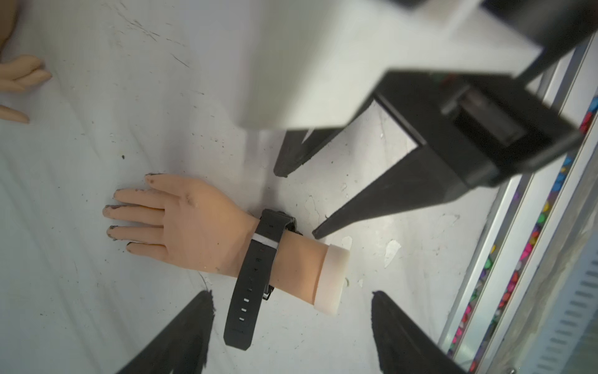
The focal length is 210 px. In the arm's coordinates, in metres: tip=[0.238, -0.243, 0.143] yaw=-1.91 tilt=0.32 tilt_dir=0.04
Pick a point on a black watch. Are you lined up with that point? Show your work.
Black watch: at (254, 289)
Going straight down, the gripper lands at: (309, 213)
Error right in the picture ≈ -0.035 m
Error up in the picture ≈ -0.029 m
Picture right, in the arm's axes = (cos(yaw), sin(yaw)) = (cos(-1.91), sin(-1.91)) = (-0.333, -0.943)
Picture up, in the arm's axes = (-sin(yaw), cos(yaw)) = (0.943, -0.333)
Move = error right · picture right + error up · picture up = -0.035 · (-0.333, -0.943) + (-0.029) · (0.943, -0.333) = (-0.016, 0.043) m
New position = tip + move = (0.238, -0.243) + (-0.016, 0.043) = (0.222, -0.200) m
Length of the move = √((-0.016)² + 0.043²) = 0.046 m
Lined up (within 0.02 m)? 0.046 ≥ 0.02, so no
